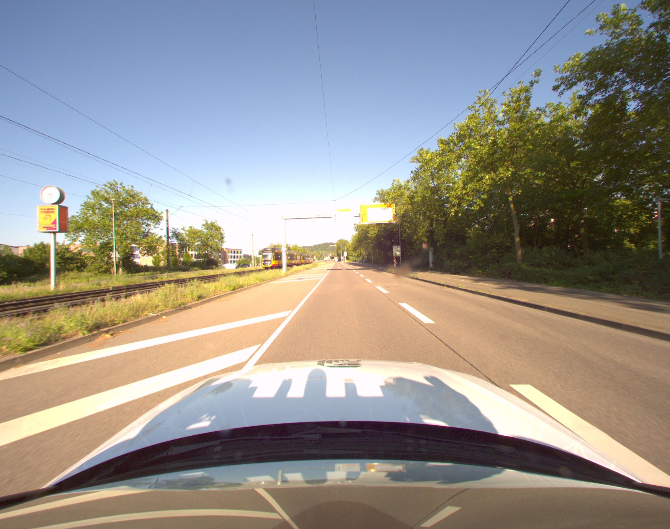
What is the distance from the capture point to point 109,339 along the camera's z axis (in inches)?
212

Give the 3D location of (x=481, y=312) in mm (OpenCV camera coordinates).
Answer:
(4046, 1305, 7487)

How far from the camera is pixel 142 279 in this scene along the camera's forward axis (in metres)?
18.3

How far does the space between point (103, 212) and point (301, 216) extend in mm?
31197

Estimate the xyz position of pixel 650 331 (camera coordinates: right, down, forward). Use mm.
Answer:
(6057, 1259, 5202)

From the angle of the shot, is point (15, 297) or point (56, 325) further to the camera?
point (15, 297)

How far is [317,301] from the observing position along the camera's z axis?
979 cm

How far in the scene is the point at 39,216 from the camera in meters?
13.5

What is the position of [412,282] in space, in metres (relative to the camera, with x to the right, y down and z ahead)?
(4.86, 1.14, 16.95)

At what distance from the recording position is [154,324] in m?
6.51

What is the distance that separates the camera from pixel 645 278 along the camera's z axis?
9231 millimetres

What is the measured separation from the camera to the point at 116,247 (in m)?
34.4

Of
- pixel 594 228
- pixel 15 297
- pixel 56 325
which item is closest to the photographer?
pixel 56 325

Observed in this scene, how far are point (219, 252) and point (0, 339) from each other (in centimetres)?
6512

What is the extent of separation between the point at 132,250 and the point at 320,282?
40.9 metres

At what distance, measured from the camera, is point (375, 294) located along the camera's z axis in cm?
1169

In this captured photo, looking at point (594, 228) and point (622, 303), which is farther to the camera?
point (594, 228)

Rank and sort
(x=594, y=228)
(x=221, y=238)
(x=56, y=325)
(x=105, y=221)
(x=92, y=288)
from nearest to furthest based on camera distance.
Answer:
1. (x=56, y=325)
2. (x=92, y=288)
3. (x=594, y=228)
4. (x=105, y=221)
5. (x=221, y=238)

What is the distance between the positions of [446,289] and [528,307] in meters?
4.95

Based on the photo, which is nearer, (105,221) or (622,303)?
(622,303)

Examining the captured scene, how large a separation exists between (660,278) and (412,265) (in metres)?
26.6

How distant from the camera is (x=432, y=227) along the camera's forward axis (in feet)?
77.9

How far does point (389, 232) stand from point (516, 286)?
30.5 metres
